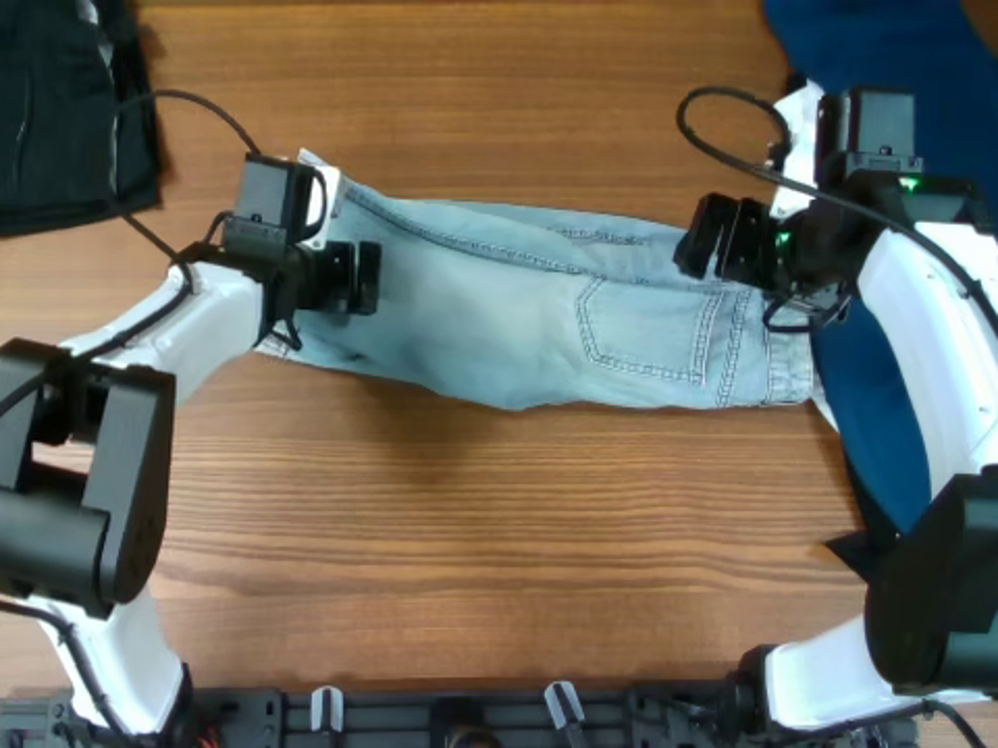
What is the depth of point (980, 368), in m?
0.48
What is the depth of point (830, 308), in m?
0.75
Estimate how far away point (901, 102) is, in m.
0.62
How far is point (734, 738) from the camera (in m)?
0.73
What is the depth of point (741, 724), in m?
0.71
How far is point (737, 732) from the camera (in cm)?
72.1
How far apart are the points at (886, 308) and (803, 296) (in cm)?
19.8
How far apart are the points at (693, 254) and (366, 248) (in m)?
0.29
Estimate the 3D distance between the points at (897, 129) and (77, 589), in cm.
57.5
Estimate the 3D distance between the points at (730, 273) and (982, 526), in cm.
34.9
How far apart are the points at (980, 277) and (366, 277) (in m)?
0.50
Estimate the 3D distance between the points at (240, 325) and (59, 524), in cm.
20.8
